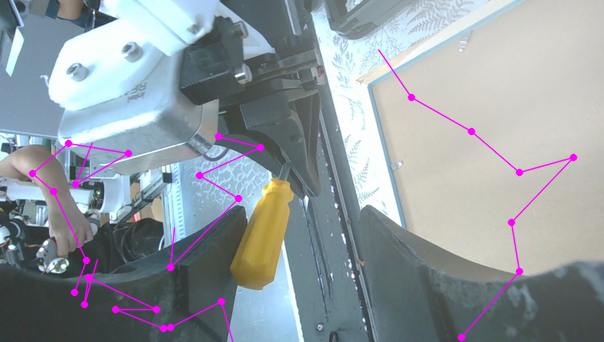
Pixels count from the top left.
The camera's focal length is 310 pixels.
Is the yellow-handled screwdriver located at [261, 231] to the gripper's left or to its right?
left
